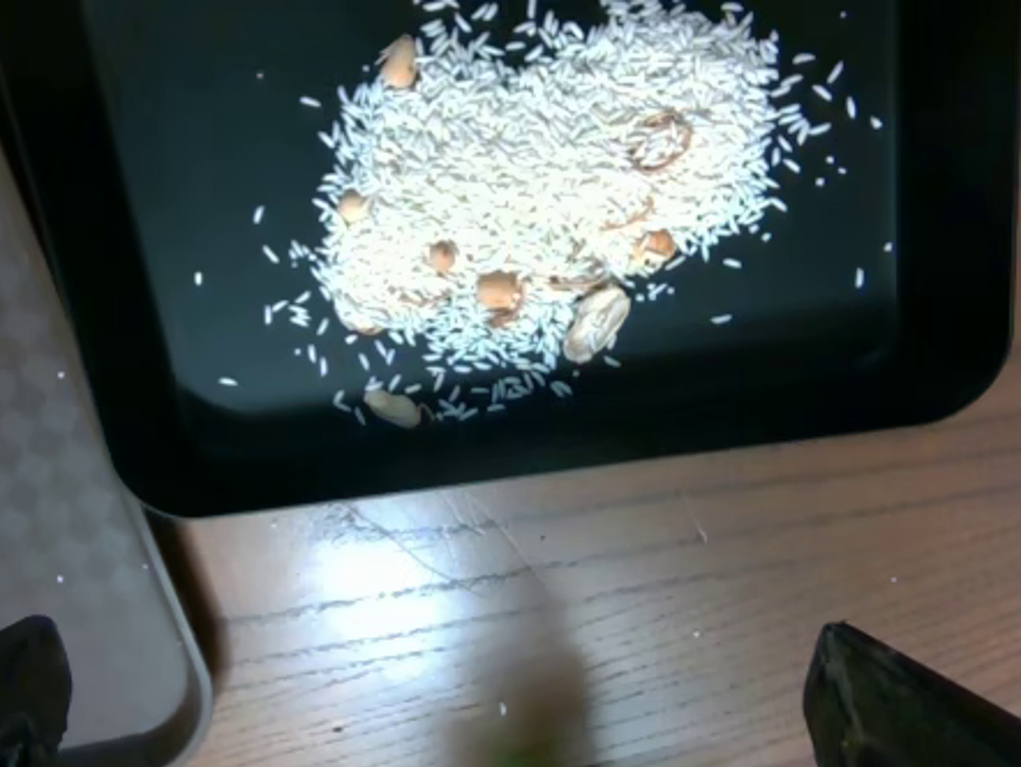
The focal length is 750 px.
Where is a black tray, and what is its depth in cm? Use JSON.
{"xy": [160, 440], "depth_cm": 26.1}
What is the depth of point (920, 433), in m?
0.260
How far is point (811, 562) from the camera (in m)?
0.277
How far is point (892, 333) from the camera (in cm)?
24.9
